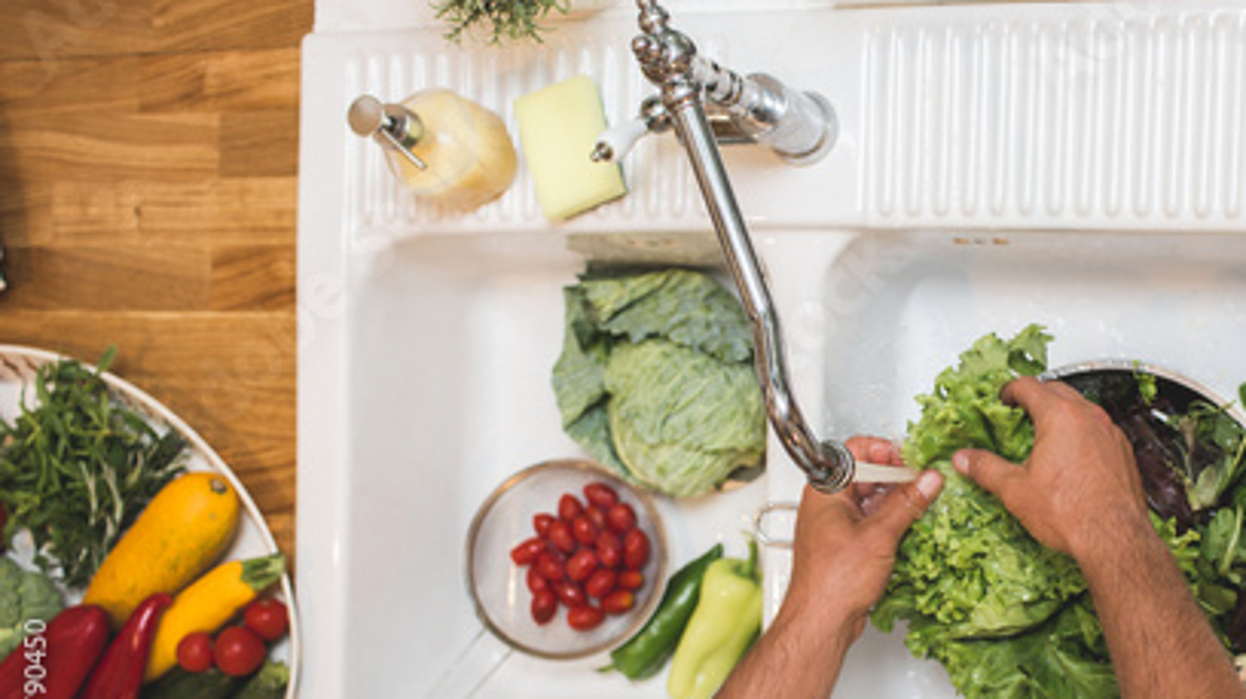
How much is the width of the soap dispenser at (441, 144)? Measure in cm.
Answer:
8.1 cm.
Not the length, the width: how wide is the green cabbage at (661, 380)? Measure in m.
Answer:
0.175 m.
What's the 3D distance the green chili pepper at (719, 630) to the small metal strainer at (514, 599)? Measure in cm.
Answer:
19.5 cm.
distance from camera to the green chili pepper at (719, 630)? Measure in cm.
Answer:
160.9 cm.
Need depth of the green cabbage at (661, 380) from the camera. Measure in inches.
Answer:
62.2 in.
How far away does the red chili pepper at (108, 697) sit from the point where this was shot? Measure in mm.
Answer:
1586 mm.
